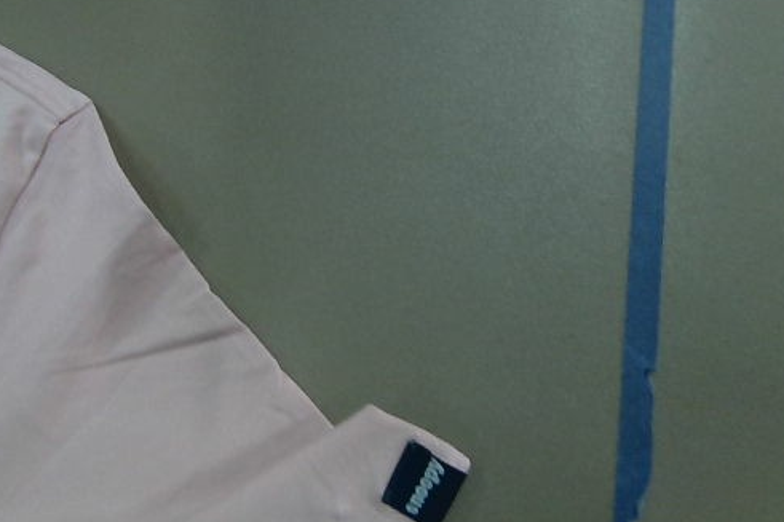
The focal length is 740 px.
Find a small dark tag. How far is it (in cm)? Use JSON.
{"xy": [423, 484], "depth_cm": 22.5}
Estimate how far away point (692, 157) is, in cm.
23.8
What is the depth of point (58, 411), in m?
0.25
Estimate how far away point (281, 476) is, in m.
0.23
